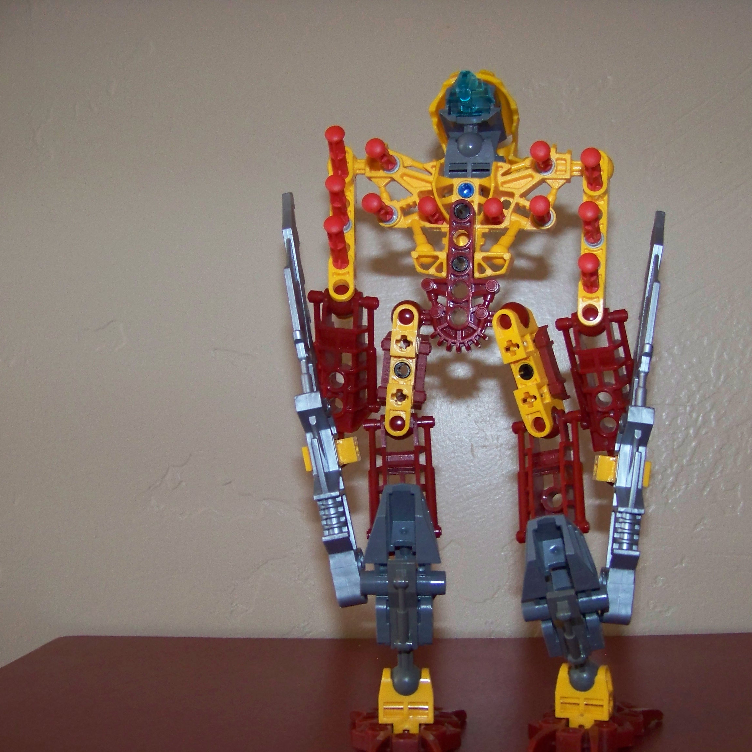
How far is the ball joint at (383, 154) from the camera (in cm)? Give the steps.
Opposite edges: (371, 138), (393, 171)
Actual span ≈ 1.2 cm
Span in the image = √((393 - 371)² + (171 - 138)²) = 40 px
Focal length ≈ 1100 px
Distance = focal length · actual span / span in the image = 1100 · 1.2 / 40 = 33.0 cm
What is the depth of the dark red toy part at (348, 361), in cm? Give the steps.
Opposite edges: (355, 291), (356, 430)
Actual span ≈ 4.2 cm
Span in the image = √((356 - 355)² + (430 - 291)²) = 139 px
Distance = focal length · actual span / span in the image = 1100 · 4.2 / 139 = 33.2 cm
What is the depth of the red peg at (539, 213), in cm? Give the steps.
Opposite edges: (540, 194), (540, 227)
Actual span ≈ 1.0 cm
Span in the image = 227 - 194 = 33 px
Distance = focal length · actual span / span in the image = 1100 · 1.0 / 33 = 33.3 cm
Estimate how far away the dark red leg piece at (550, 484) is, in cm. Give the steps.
Opposite edges: (574, 410), (584, 533)
Actual span ≈ 3.8 cm
Span in the image = √((584 - 574)² + (533 - 410)²) = 123 px
Distance = focal length · actual span / span in the image = 1100 · 3.8 / 123 = 34.0 cm
